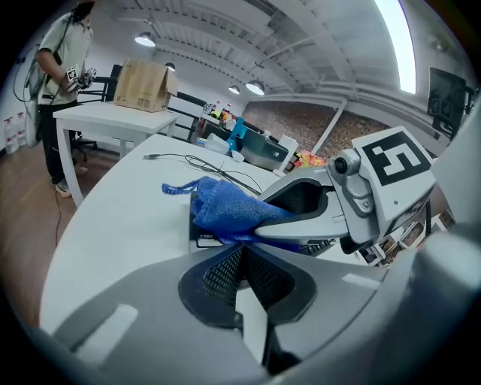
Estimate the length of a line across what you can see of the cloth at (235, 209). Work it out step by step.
Real span: about 6.0 cm
Endpoints: (219, 241), (244, 192)
Span in the image = sqrt((244 - 219)^2 + (241 - 192)^2) = 55 px
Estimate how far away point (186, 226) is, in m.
0.134
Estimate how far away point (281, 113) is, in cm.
316.1
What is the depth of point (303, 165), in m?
0.379
